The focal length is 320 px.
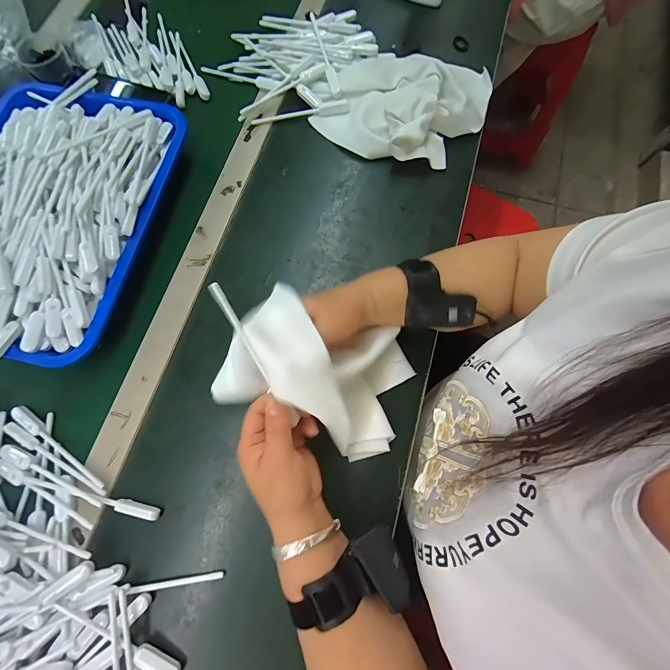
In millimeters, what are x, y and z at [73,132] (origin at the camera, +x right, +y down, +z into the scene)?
(-333, -259, 414)

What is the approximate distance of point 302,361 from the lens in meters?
0.269

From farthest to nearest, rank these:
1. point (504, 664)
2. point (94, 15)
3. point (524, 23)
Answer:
point (524, 23), point (94, 15), point (504, 664)

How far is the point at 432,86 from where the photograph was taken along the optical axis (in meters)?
0.445

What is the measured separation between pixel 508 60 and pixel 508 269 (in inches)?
41.00

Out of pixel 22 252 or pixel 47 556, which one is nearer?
pixel 47 556

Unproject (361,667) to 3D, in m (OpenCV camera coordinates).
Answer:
(0.022, 0.269, 0.262)

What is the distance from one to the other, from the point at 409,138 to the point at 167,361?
41.2 centimetres

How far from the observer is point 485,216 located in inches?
30.25

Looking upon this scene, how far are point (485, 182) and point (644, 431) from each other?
4.905 feet

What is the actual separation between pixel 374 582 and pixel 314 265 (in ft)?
1.098

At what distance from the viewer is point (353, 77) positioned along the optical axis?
0.480 meters

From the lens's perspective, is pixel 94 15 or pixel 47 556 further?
pixel 94 15

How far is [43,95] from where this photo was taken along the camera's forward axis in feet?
1.481

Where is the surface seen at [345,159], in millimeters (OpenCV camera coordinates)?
(14, -248, 458)

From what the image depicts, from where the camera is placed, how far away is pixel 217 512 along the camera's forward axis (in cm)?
33.8

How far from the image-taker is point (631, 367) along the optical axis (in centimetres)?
19.3

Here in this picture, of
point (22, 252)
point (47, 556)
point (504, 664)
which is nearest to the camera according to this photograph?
point (504, 664)

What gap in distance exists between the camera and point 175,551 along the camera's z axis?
33.0 cm

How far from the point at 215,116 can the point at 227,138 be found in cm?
4.2

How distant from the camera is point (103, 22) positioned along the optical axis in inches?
21.48

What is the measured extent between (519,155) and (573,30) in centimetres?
44.6

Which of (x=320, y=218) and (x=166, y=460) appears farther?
(x=320, y=218)
